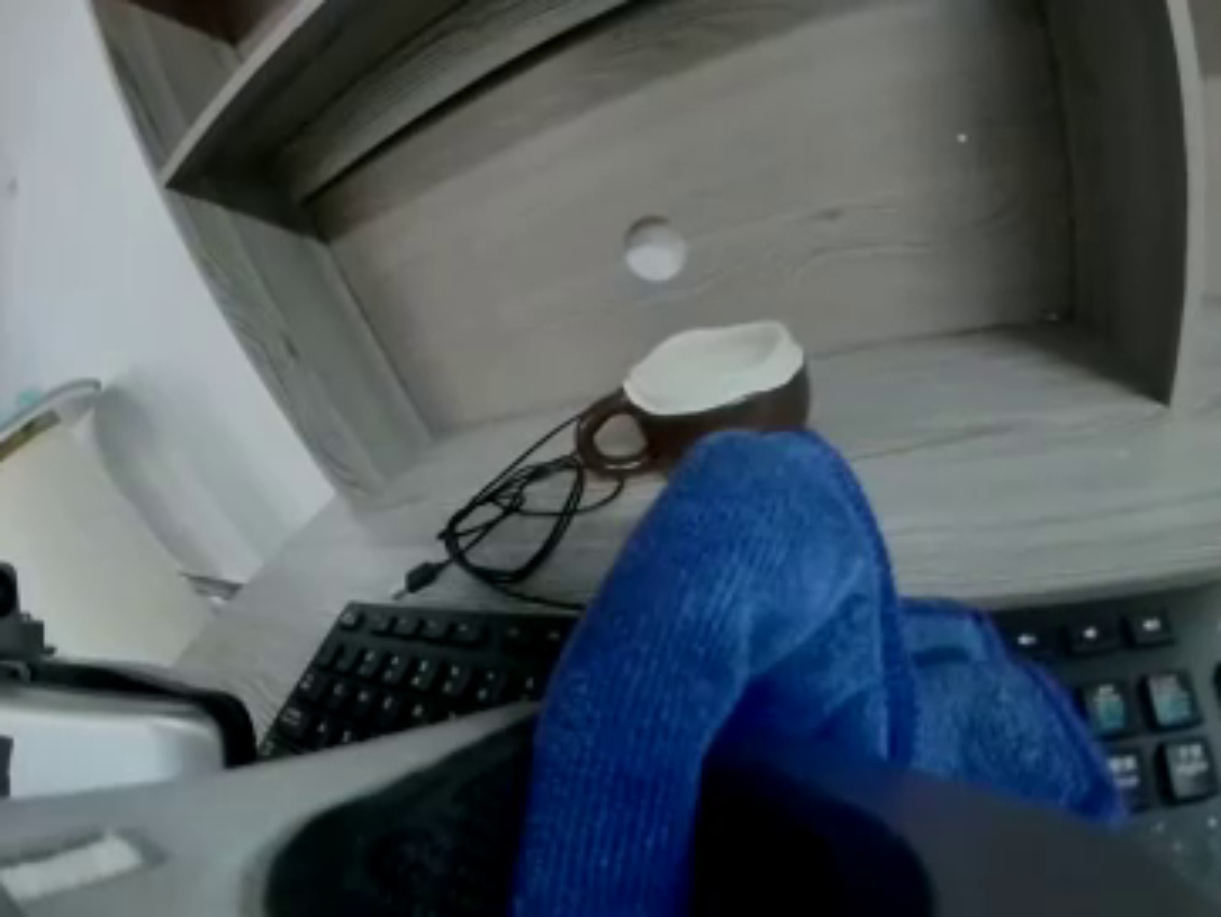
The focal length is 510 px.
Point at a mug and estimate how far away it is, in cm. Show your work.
Pixel: (699, 382)
Endpoints: (577, 432), (802, 361)
Apparent span = sqrt((802 - 577)**2 + (432 - 361)**2) = 236 px
True span ~ 12.9 cm
Depth = focal length * true span / apparent span = 510 * 12.9 / 236 = 27.9 cm
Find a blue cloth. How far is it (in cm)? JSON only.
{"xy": [753, 622], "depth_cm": 7.8}
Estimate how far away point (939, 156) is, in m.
0.272
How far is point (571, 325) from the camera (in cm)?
43.4
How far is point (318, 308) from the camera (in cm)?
44.0
